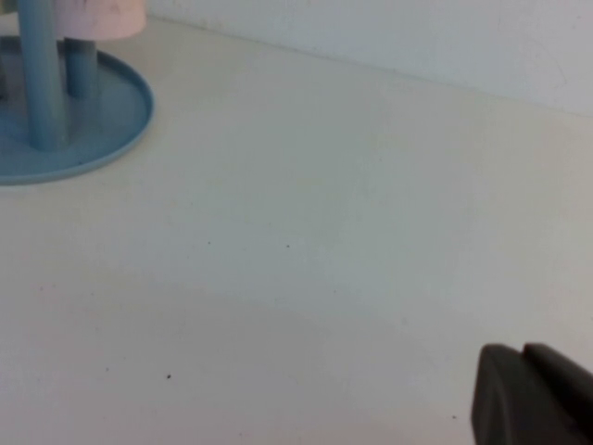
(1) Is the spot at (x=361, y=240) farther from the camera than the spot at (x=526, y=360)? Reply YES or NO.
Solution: YES
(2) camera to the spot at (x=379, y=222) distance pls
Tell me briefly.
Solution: That's 37.9 centimeters.
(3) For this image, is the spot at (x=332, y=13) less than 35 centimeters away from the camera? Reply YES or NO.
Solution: NO
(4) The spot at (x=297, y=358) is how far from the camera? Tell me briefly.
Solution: Roughly 28.9 centimeters from the viewpoint.
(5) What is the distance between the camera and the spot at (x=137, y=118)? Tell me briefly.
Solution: I'd say 41.2 centimeters.
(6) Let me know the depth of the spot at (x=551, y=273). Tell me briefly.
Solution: Somewhere near 37.4 centimeters.
